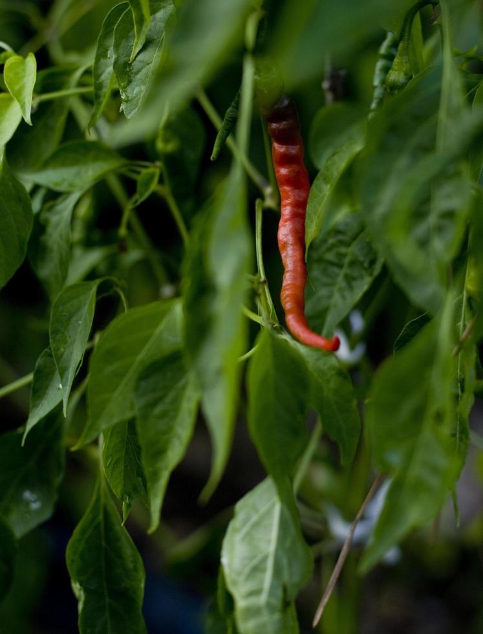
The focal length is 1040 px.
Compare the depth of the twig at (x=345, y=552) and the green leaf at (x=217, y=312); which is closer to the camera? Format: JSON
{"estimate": "green leaf"}

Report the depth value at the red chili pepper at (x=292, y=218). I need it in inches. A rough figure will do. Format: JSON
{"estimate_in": 19}

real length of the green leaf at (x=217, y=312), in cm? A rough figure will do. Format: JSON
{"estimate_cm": 11}

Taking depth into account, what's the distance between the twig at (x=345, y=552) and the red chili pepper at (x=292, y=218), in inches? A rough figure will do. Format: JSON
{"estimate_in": 6}

